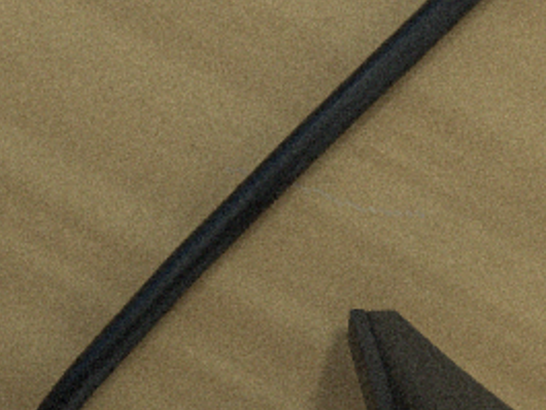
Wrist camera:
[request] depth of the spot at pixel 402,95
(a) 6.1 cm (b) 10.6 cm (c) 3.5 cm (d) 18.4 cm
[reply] (b) 10.6 cm
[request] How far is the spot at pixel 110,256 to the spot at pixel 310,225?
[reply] 2.6 cm
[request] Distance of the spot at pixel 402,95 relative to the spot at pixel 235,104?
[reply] 2.1 cm
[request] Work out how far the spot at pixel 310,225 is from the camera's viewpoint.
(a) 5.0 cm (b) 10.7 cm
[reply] (b) 10.7 cm
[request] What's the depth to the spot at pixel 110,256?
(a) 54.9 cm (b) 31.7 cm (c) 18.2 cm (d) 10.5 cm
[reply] (d) 10.5 cm
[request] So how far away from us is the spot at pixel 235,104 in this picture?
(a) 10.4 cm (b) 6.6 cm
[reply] (a) 10.4 cm
